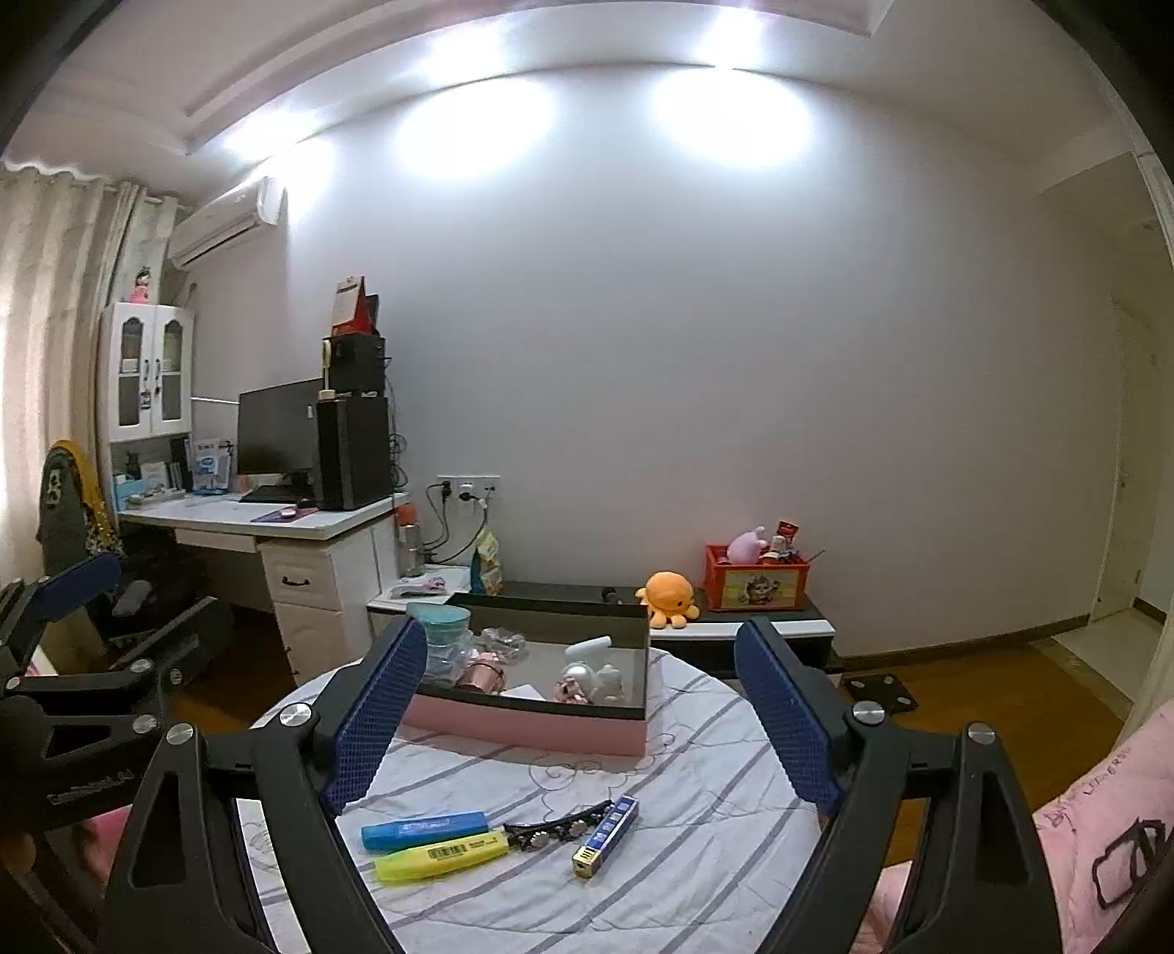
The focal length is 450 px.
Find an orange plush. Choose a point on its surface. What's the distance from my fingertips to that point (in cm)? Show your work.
Where the fingertips would meet: pixel (581, 629), depth ~ 12.9 cm
Orange plush: pixel (666, 594), depth ~ 129.2 cm
Ahead = object depth - fingertip depth = 129.2 - 12.9 = 116.3 cm
Right of the fingertips ~ 25.8 cm
Down from the fingertips ~ 22.8 cm
Distance = sqrt(ahead**2 + right**2 + down**2) = sqrt(116.3**2 + 25.8**2 + 22.8**2) = 121.3 cm
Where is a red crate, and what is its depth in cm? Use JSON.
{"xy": [735, 588], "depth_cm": 134.9}
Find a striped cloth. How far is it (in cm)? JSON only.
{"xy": [706, 869], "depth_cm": 23.9}
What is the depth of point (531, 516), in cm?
160.6
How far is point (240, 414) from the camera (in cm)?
152.1
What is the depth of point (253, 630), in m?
1.856
